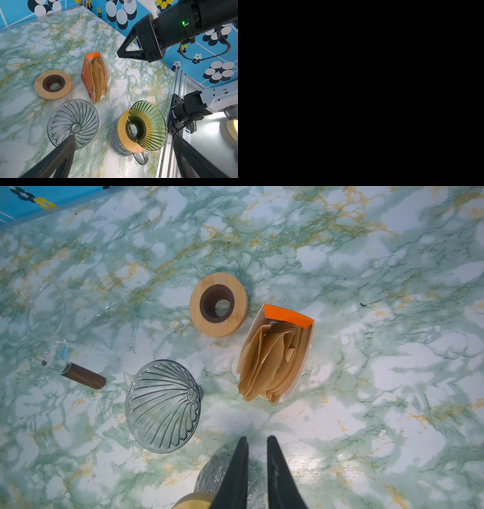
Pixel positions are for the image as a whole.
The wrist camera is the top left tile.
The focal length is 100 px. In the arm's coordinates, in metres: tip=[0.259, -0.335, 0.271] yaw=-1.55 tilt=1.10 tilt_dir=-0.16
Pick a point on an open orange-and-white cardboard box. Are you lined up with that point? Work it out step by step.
Open orange-and-white cardboard box: pixel (86, 77)
Spot straight below the gripper: (93, 151)
Offset right in the picture ≈ -0.060 m
Offset up in the picture ≈ 0.192 m
Picture right, in the arm's axes = (cos(yaw), sin(yaw)) = (cos(-1.55), sin(-1.55)) = (0.021, -1.000)
Picture up, in the arm's axes = (-sin(yaw), cos(yaw)) = (1.000, 0.021)
Move = offset right * picture right + offset up * picture up = -0.060 * (0.021, -1.000) + 0.192 * (1.000, 0.021) = (0.191, 0.064) m
Goal = tip + move = (0.259, -0.335) + (0.191, 0.064) = (0.450, -0.271) m
Length of the move = sqrt(0.191^2 + 0.064^2) = 0.201 m
Lined up (within 0.02 m)? 0.201 >= 0.02, so no
